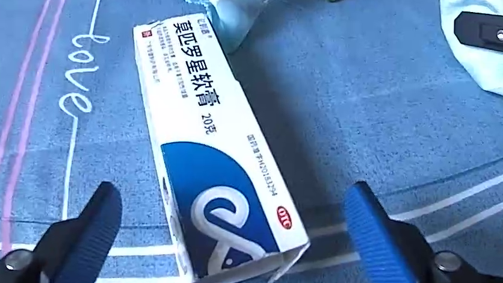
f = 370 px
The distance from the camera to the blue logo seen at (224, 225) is 11 cm.
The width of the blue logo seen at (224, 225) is 3 cm.
